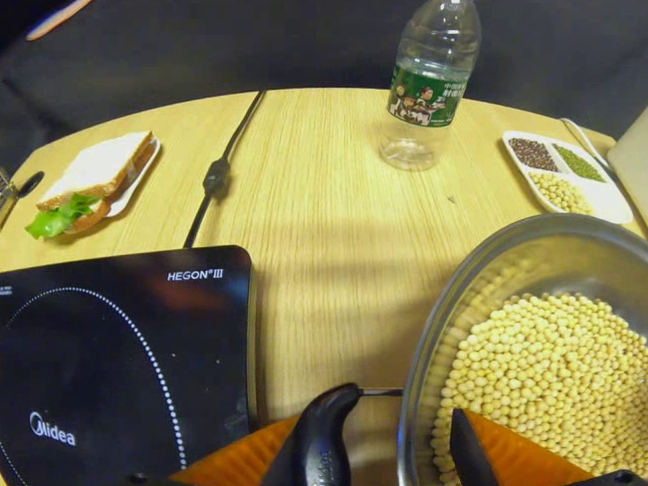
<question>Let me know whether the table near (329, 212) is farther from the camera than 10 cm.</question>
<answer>Yes.</answer>
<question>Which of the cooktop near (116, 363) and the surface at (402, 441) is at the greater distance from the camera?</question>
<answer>The cooktop near (116, 363).</answer>
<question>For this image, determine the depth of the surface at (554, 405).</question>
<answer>13.2 cm.</answer>
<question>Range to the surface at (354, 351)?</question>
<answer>18.2 cm.</answer>
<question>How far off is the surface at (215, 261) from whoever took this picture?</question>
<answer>16.7 cm.</answer>
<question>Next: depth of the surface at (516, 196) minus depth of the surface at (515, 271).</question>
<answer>10.4 cm.</answer>
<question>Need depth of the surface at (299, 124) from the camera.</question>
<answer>34.0 cm.</answer>
